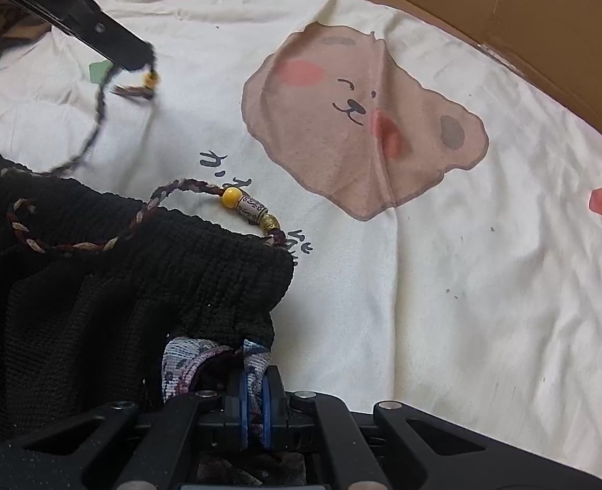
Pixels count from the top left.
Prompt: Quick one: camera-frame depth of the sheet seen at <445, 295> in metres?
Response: 0.190 metres

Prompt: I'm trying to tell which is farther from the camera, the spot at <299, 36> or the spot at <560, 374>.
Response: the spot at <299, 36>

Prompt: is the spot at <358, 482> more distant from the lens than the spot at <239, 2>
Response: no

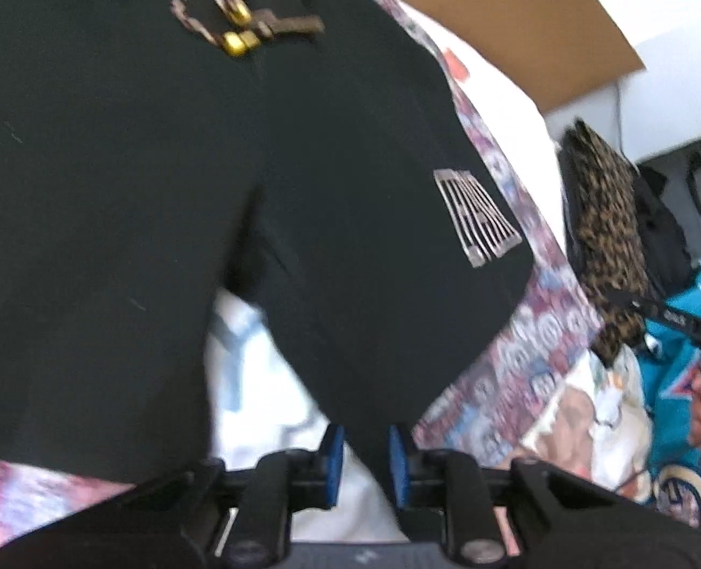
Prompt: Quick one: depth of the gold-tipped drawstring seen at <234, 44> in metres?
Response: 0.202 metres

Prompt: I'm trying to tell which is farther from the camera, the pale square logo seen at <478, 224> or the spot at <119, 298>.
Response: the pale square logo seen at <478, 224>

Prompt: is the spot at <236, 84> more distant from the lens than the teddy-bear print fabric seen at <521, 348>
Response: no

